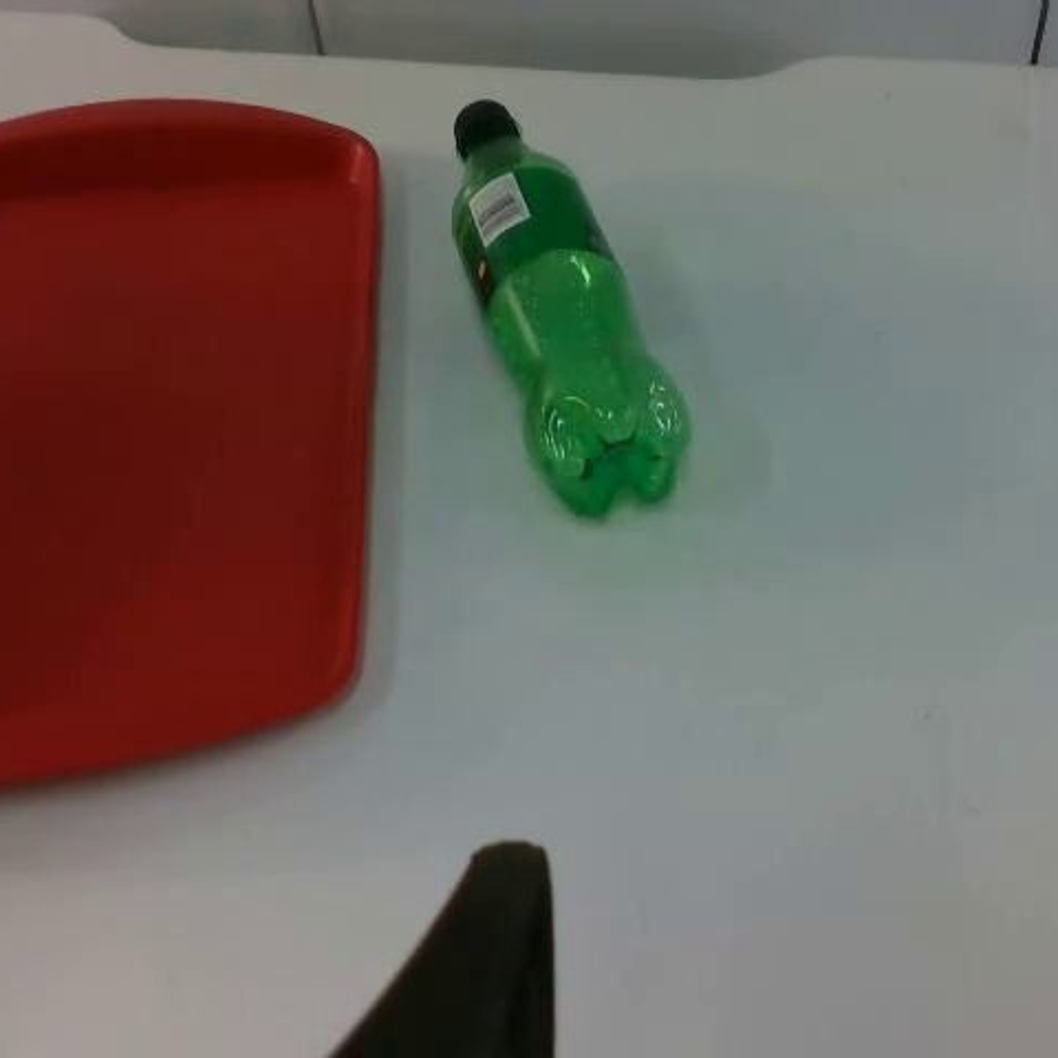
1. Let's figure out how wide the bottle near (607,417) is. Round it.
approximately 6 centimeters
